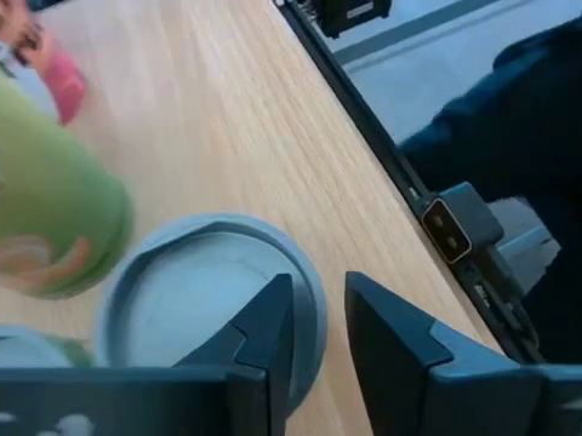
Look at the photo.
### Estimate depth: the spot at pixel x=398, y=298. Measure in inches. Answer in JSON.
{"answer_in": 3.5}

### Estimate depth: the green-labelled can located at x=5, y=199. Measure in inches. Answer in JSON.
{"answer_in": 4.4}

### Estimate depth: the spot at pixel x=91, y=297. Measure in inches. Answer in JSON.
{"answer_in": 6.9}

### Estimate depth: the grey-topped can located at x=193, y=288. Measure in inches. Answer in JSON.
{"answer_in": 4.6}

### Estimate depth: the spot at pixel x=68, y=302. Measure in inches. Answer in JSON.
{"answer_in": 6.9}

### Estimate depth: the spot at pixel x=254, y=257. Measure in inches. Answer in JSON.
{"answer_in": 4.7}

